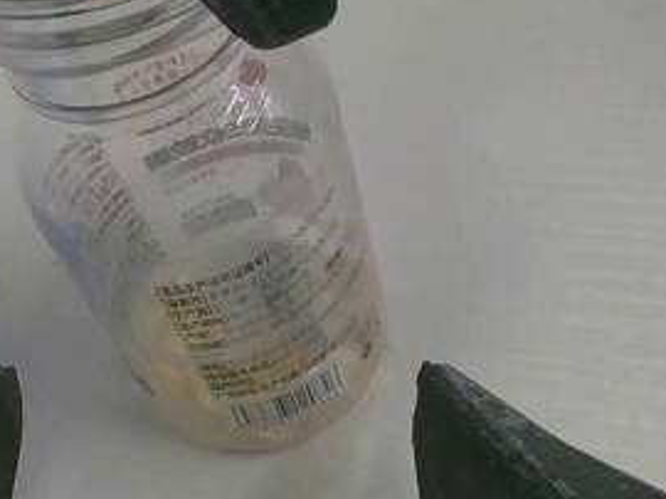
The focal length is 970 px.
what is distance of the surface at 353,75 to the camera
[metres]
Around 0.238 metres.
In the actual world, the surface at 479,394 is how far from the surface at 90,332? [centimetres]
Around 10.1 centimetres.
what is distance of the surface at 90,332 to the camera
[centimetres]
Around 20.4 centimetres.
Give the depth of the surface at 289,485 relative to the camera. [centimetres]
Around 17.5 centimetres.
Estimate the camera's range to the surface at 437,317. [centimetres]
Around 19.2 centimetres.
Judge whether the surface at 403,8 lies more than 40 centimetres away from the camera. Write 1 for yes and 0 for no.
0
